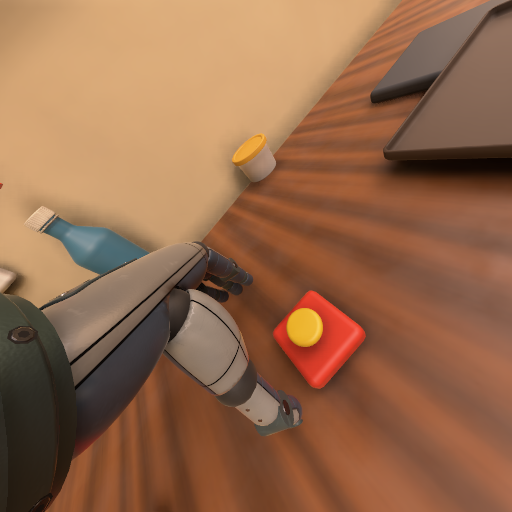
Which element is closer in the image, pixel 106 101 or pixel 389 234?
pixel 389 234

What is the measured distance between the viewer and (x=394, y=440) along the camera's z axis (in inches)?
4.42

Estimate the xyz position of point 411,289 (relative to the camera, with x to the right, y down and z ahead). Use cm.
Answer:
(11.6, 2.5, 14.6)

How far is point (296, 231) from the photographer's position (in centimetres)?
24.9

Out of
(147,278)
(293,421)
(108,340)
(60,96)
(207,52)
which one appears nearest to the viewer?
(108,340)

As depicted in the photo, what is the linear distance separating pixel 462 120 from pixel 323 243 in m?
0.159

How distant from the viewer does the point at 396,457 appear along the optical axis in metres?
0.109

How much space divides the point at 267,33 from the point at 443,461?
0.589 meters

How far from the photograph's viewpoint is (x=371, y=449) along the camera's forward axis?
0.115 metres

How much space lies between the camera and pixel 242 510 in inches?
5.29

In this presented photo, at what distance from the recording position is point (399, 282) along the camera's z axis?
15.3cm

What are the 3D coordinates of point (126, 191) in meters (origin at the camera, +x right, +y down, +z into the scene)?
(-0.219, -0.109, 0.331)

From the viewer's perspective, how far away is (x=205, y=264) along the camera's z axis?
4.44 inches

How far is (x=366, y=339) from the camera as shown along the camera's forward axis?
0.478ft

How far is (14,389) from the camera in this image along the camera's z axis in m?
0.033

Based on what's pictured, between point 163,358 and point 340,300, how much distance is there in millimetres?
243

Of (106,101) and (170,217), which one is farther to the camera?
(170,217)

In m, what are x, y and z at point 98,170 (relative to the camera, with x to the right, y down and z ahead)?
(-0.244, -0.132, 0.302)

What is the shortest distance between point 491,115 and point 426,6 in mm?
435

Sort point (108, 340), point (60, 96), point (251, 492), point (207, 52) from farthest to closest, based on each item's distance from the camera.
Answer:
point (207, 52)
point (60, 96)
point (251, 492)
point (108, 340)

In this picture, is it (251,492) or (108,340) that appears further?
(251,492)

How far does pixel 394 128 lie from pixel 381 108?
0.065 meters

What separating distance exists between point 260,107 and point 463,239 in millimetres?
420
